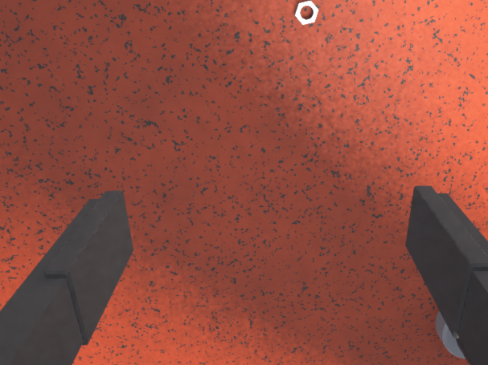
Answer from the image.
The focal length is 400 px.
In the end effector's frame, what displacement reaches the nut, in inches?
1 to the right; 1 up; 9 forward
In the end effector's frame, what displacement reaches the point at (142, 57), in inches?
4 to the left; 0 up; 9 forward
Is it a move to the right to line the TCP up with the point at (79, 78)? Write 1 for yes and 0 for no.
0
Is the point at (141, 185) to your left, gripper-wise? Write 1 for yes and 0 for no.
1
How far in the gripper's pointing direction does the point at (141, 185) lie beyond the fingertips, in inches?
9
